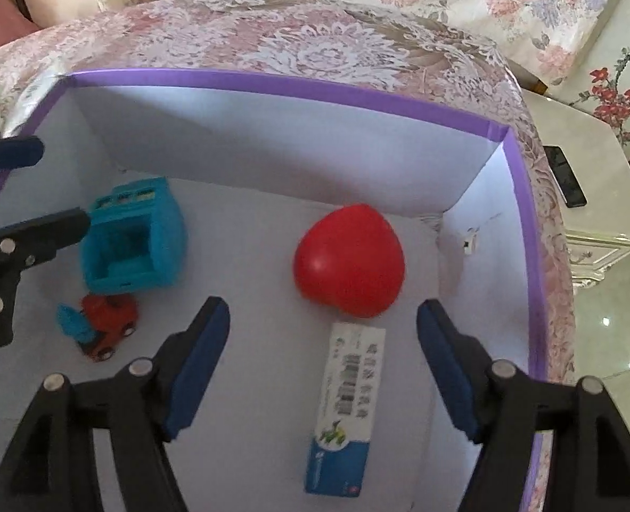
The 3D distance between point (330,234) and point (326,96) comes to 0.082 meters.
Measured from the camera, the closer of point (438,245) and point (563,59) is point (438,245).
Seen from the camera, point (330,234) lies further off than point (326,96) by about 0.046 meters.
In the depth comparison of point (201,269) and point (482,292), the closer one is point (482,292).
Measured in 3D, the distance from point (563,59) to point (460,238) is 0.781 meters.
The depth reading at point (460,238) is 0.210 meters.
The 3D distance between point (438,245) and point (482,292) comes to 0.078 meters.
